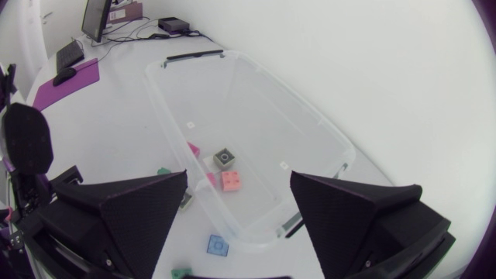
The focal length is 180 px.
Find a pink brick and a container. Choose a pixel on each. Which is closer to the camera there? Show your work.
Pink brick: pixel (231, 181), depth ~ 30.3 cm
Container: pixel (226, 107), depth ~ 39.2 cm
Comparison: 30.3 < 39.2
Closer to the camera: pink brick
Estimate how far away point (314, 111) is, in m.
0.24
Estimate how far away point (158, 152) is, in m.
0.34
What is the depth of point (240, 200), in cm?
30.5
